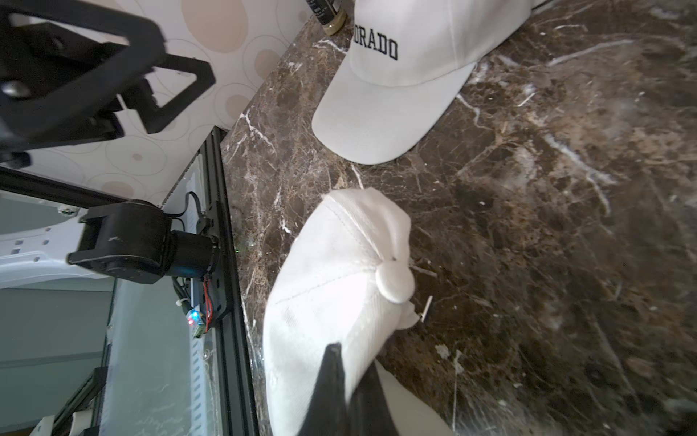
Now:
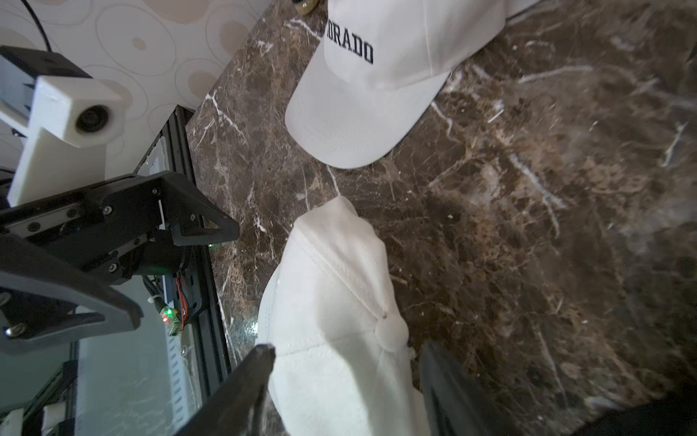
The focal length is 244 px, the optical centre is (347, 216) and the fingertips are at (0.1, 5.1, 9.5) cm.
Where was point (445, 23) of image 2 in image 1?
[469, 12]
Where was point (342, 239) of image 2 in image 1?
[369, 200]
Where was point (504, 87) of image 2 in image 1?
[534, 72]
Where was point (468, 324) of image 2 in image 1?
[509, 316]
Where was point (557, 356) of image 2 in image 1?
[622, 351]
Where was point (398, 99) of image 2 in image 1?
[423, 93]
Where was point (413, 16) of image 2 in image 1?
[436, 8]
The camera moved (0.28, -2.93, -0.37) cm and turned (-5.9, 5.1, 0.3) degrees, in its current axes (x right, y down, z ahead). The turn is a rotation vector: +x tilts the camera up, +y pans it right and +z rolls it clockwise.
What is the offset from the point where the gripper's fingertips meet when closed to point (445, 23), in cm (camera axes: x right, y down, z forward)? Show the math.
Same point in image 1: (469, 12)
Lens distortion: small
Without the rotation = (469, 12) rotated by (5.9, -5.1, -0.3) degrees = (452, -25)
Shift in y = -25 - 23 = -48 px
Pixels from centre = -25 - 216 = -241 px
Depth = (focal length · move down - pixels from centre · move ahead) / shift = (244 · (-2.93) - (-241) · (-0.37)) / (-48) = (-714.92 - 89.17) / (-48) = -804.09 / (-48) = 16.8 cm
Right of the camera ≈ 6.8 cm
Down from the camera ≈ -12.4 cm
From the fingertips = (right, down, depth) - fingertips = (6.8, -12.4, 16.8) - (0.1, 5.1, 9.5) = (6.7, -17.5, 7.3) cm
Between the fingers? no
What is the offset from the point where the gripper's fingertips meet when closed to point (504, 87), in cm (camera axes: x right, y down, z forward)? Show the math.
Same point in image 1: (534, 72)
Lens distortion: small
Without the rotation = (534, 72) rotated by (5.9, -5.1, -0.3) degrees = (512, 46)
Shift in y = 46 - 87 = -41 px
Pixels from centre = 46 - 216 = -170 px
Depth = (focal length · move down - pixels from centre · move ahead) / shift = (244 · (-2.93) - (-170) · (-0.37)) / (-41) = (-714.92 - 62.9) / (-41) = -777.82 / (-41) = 19.0 cm
Right of the camera ≈ 12.3 cm
Down from the camera ≈ -9.4 cm
From the fingertips = (right, down, depth) - fingertips = (12.3, -9.4, 19.0) - (0.1, 5.1, 9.5) = (12.2, -14.5, 9.5) cm
Between the fingers? no
